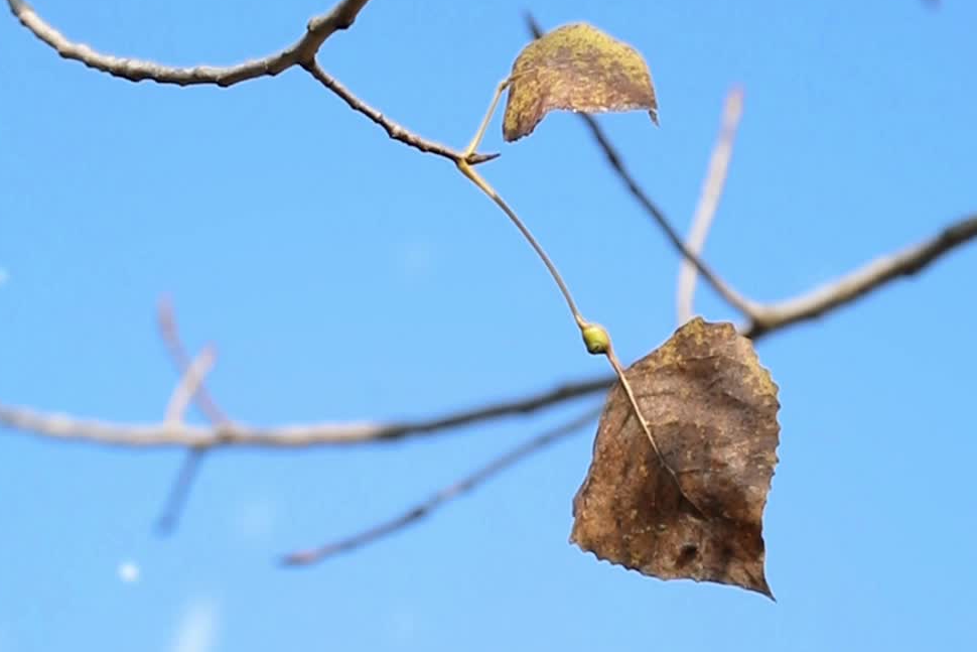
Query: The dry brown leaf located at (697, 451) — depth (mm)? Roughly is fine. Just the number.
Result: 608
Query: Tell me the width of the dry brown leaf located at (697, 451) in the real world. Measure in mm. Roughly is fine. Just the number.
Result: 40
